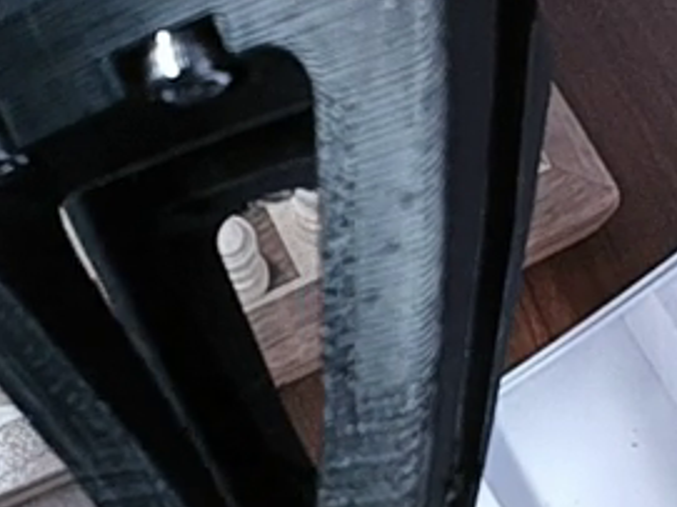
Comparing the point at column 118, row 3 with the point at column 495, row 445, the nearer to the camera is the point at column 118, row 3.
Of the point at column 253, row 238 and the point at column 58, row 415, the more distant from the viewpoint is the point at column 253, row 238.
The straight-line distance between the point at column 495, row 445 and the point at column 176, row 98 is 239 mm.
